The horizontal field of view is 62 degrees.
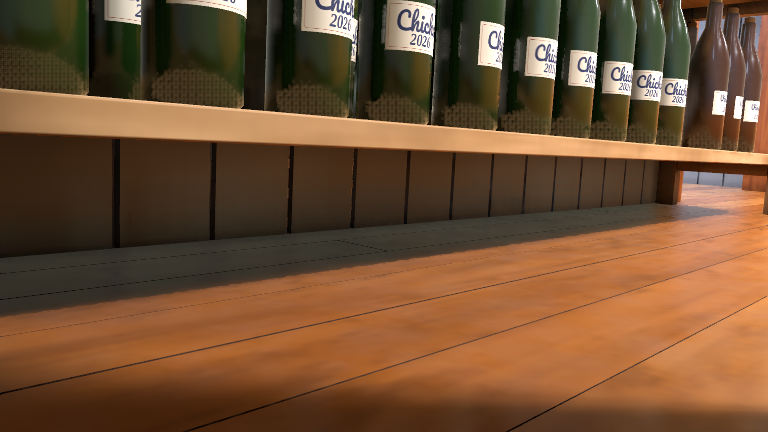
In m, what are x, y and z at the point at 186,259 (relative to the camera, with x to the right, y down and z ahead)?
(-0.193, 0.043, 0.624)

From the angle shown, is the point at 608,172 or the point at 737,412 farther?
the point at 608,172

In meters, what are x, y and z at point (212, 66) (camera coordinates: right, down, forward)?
(-0.120, -0.104, 0.445)

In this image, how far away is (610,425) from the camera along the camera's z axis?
0.960 feet

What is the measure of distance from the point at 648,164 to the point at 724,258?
0.883 metres

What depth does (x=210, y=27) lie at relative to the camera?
0.441 metres

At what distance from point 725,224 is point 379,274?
91.7cm

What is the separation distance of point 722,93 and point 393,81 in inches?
35.77

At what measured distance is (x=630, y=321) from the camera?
0.477 metres

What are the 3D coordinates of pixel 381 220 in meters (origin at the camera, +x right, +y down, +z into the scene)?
(-0.004, 0.007, 0.945)

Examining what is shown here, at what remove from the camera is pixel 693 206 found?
5.411ft

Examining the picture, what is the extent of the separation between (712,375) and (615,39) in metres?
0.655

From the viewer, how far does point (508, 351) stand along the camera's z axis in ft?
1.285

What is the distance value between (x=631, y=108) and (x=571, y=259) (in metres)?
0.379

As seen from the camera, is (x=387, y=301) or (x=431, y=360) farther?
(x=387, y=301)

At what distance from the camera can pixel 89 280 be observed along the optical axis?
51.8 centimetres

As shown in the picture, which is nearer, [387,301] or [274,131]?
[274,131]

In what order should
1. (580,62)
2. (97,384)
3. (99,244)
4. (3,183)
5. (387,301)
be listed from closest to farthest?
(97,384)
(387,301)
(3,183)
(99,244)
(580,62)

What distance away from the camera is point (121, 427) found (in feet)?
0.873

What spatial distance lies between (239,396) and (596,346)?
232 millimetres

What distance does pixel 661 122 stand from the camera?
108.4 cm

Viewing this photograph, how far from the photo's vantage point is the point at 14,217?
59.0 cm

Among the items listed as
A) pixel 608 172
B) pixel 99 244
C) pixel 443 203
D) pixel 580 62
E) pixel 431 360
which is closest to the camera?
pixel 431 360
